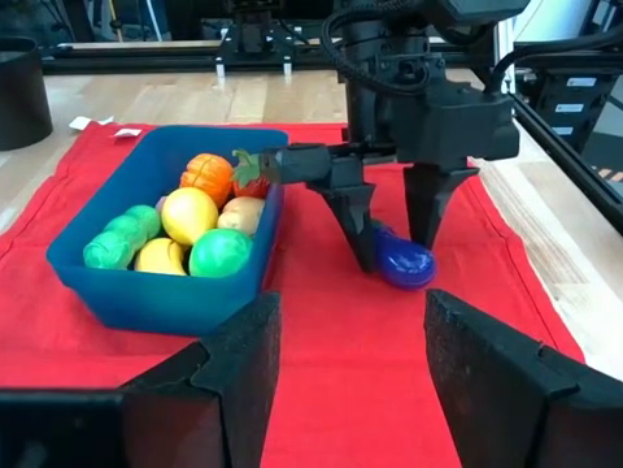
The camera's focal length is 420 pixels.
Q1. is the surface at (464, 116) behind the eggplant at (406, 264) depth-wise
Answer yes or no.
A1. No.

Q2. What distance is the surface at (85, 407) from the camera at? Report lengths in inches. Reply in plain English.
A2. It's roughly 1.4in from the lens.

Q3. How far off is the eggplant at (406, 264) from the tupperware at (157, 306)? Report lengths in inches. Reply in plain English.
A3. approx 6.6in

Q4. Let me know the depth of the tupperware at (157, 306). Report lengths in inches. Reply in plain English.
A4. Maybe 10.0in.

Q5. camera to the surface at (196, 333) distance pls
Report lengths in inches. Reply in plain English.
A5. 10.8in from the camera.

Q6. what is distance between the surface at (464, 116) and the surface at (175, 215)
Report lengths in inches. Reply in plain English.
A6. They're about 8.2in apart.

